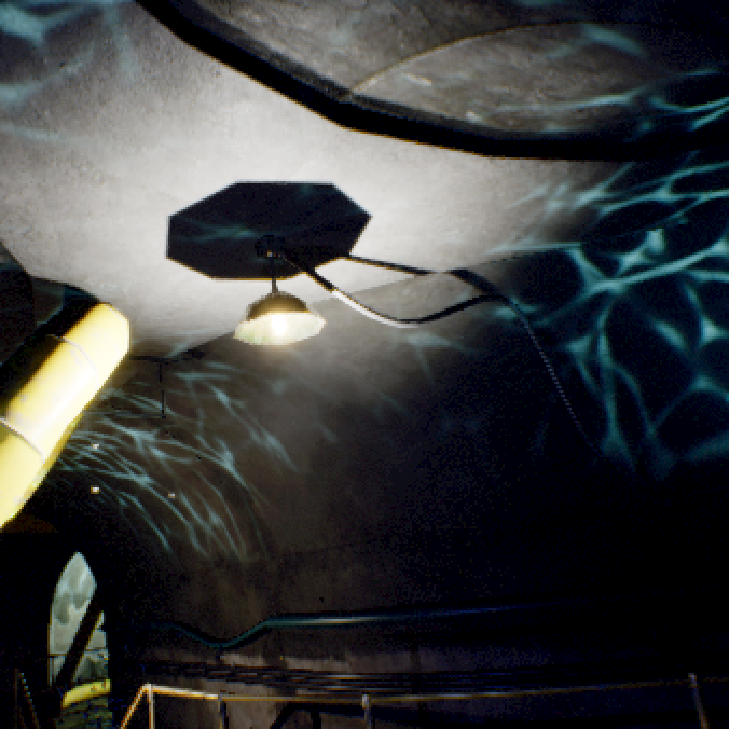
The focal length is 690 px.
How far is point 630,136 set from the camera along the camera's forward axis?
3539mm

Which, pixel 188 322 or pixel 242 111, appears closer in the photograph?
pixel 242 111

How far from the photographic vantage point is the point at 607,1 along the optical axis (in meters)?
1.85

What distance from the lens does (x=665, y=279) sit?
16.1ft

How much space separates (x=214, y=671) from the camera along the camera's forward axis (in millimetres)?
7718

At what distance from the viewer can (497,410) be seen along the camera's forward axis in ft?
17.8

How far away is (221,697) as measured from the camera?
4.93 metres

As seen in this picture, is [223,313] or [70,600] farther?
[70,600]

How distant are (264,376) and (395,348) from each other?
1.12 m

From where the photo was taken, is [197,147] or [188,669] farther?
[188,669]

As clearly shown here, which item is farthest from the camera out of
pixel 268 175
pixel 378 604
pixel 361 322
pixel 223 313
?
pixel 378 604

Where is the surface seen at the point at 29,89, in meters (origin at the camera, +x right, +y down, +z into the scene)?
(-1.19, -0.97, 2.35)

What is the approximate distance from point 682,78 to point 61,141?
2.30 meters

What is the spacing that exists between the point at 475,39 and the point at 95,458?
270 inches

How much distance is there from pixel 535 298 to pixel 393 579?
2.60 meters

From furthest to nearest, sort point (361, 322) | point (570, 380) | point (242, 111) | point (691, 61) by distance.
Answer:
point (570, 380) → point (361, 322) → point (242, 111) → point (691, 61)

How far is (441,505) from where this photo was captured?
5.66 m

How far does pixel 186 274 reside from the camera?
12.8 ft

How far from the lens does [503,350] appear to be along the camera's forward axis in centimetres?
519

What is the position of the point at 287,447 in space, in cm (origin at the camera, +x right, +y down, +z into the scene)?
(-70, 74, 602)

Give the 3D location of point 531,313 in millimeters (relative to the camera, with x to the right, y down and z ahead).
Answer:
(1126, -337, 5011)

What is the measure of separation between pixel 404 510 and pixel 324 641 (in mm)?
1583

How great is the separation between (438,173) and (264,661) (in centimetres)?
555
